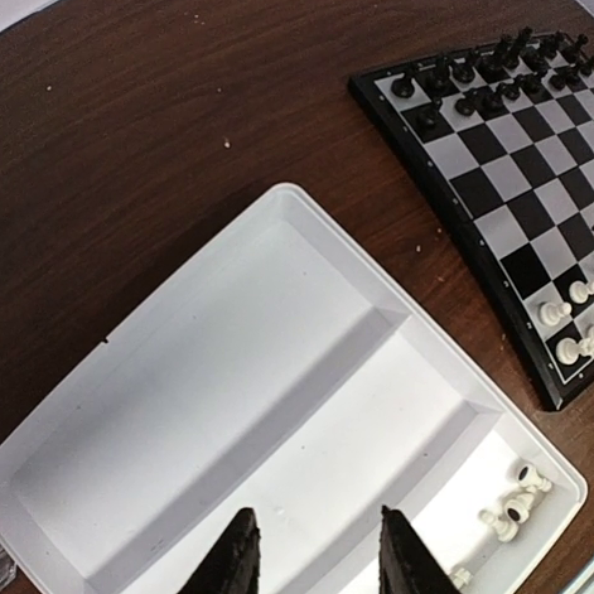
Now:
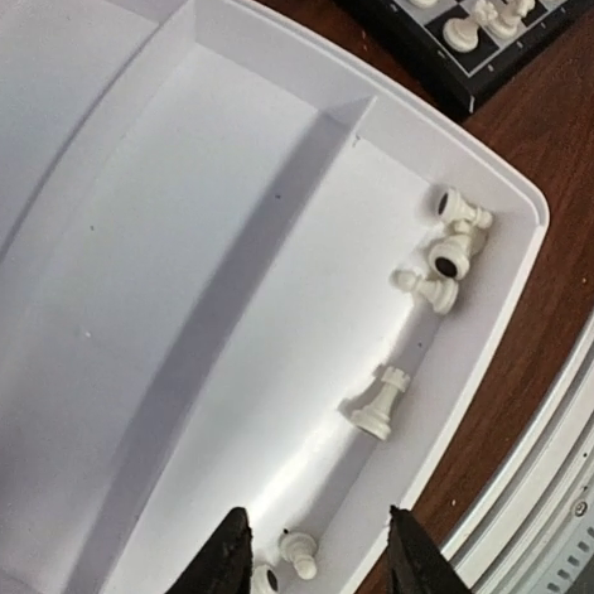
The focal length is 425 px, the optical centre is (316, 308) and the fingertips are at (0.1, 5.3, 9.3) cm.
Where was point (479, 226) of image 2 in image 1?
[542, 490]
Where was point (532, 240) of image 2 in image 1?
[572, 509]
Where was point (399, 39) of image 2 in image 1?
[525, 349]
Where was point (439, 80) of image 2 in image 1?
[544, 383]
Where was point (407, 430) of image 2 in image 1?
out of view
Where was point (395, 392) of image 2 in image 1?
[461, 583]
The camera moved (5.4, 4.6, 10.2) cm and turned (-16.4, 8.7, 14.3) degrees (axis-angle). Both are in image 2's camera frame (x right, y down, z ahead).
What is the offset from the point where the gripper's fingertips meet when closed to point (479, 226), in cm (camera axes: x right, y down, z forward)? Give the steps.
Match in image 1: (542, 490)
Lens distortion: too large to triangulate
Depth ≈ 17.3 cm
Right of the camera ≈ 7.1 cm
Down from the camera ≈ -3.6 cm
Offset = (right, down, depth) - fingertips = (7.1, -3.6, 17.3) - (0.1, 5.3, 9.3) = (7.0, -8.9, 8.0) cm
Between the fingers? no
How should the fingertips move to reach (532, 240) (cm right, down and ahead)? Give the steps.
Match in image 1: (572, 509)
Lens distortion: too large to triangulate
Depth ≈ 14.9 cm
Right of the camera ≈ 8.4 cm
Down from the camera ≈ -2.6 cm
Offset = (right, down, depth) - fingertips = (8.4, -2.6, 14.9) - (0.1, 5.3, 9.3) = (8.3, -7.9, 5.6) cm
Between the fingers? no
